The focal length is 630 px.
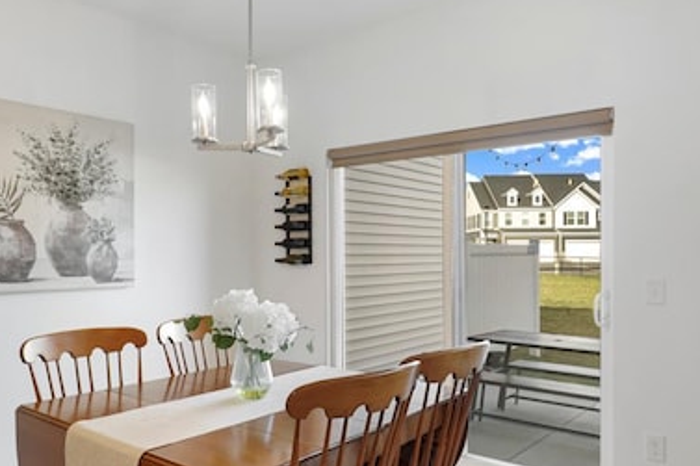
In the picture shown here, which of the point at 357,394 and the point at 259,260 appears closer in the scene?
the point at 357,394

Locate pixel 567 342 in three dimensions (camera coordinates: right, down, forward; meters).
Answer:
(1.38, 0.71, 4.13)

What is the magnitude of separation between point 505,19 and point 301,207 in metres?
1.70

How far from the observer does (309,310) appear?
425 cm

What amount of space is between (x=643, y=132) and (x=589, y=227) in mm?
653

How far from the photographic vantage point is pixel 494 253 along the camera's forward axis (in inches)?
169

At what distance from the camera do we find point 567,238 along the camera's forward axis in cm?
373

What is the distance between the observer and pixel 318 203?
425 cm

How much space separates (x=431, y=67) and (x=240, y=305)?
2185 millimetres

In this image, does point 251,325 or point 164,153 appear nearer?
point 251,325

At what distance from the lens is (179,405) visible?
2097 mm

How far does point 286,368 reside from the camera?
2785mm

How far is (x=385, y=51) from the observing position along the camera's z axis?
3.92m

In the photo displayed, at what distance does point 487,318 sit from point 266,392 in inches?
99.7

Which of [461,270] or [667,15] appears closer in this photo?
[667,15]

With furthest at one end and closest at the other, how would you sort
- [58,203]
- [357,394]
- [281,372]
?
[58,203] > [281,372] > [357,394]

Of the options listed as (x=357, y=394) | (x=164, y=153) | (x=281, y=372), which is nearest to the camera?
(x=357, y=394)

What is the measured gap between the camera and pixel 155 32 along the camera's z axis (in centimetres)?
390

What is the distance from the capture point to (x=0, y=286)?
3.01 metres

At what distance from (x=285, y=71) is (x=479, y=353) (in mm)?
2964

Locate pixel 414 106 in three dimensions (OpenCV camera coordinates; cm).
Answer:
(37, -74, 379)

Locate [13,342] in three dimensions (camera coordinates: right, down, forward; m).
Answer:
(-1.76, 0.57, 3.11)

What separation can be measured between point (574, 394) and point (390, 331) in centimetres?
127
